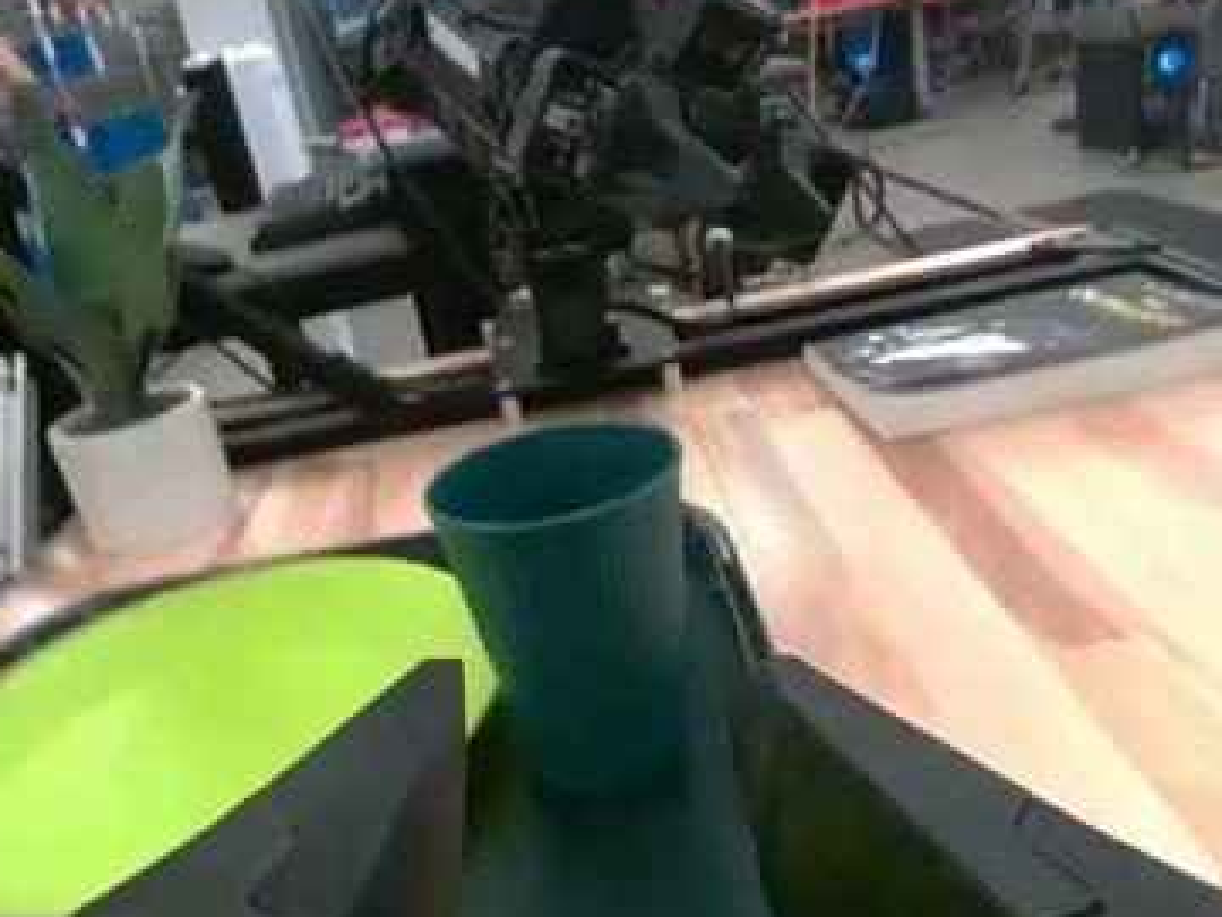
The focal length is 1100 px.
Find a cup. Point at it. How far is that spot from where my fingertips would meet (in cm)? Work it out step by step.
Where the fingertips would meet: at (608, 708), depth ≈ 10.9 cm
Cup: at (561, 636), depth ≈ 32.8 cm
Forward = object depth - fingertip depth = 32.8 - 10.9 = 21.9 cm
Right of the fingertips ≈ 0.7 cm
Down from the fingertips ≈ 1.6 cm
Total distance = √(forward² + right² + down²) = √(21.9² + 0.7² + 1.6²) = 22.0 cm
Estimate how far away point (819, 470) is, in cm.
56.2
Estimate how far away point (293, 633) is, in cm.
50.4
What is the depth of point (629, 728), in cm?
34.9
